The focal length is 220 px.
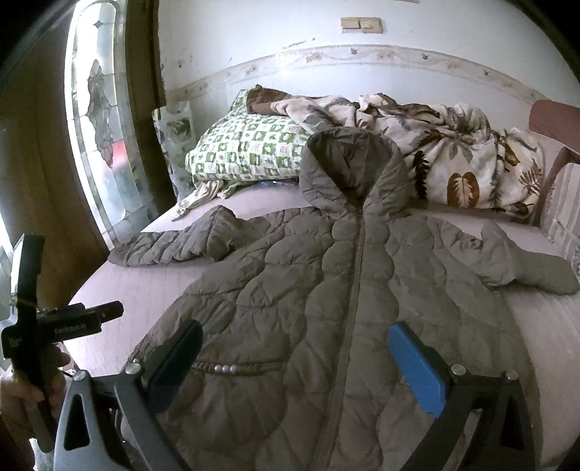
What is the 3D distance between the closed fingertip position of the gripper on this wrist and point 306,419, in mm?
115

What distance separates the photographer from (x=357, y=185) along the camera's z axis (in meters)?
0.55

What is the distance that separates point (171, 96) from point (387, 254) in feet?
4.27

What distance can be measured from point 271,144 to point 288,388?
596 millimetres

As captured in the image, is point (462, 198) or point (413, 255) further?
point (462, 198)

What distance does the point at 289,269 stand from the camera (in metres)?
0.34

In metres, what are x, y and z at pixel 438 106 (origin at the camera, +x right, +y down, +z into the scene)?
(0.504, -0.518, 0.527)

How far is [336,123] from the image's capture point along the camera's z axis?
57.2cm

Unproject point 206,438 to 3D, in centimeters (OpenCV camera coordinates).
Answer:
(-8.1, 17.0, 14.2)

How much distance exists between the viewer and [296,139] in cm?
56.0

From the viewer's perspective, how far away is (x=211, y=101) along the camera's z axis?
0.87 meters

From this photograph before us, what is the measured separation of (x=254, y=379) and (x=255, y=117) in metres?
0.76

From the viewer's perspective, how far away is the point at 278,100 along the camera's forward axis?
2.260ft

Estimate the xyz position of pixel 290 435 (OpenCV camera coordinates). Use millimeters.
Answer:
(-2, 158, 148)

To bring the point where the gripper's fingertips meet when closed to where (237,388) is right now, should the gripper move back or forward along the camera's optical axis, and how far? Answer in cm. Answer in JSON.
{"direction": "forward", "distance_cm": 6.0}

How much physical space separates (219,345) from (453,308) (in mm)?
299

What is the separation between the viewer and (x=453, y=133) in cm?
49.8

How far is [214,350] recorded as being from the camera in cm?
22.6

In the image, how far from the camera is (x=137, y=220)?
2.932 ft

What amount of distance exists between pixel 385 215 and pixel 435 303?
0.816 feet

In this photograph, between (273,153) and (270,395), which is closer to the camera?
(270,395)

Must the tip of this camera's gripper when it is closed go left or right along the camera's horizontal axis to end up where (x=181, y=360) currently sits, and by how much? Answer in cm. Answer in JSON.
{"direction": "left", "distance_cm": 4.8}

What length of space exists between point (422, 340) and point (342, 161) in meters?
0.48

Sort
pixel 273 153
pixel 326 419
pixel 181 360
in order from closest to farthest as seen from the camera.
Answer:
pixel 181 360
pixel 326 419
pixel 273 153

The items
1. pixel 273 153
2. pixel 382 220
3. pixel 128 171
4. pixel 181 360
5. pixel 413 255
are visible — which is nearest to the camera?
pixel 181 360

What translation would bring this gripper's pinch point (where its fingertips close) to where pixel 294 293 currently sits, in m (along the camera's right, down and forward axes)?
(0.000, 0.015, 0.166)
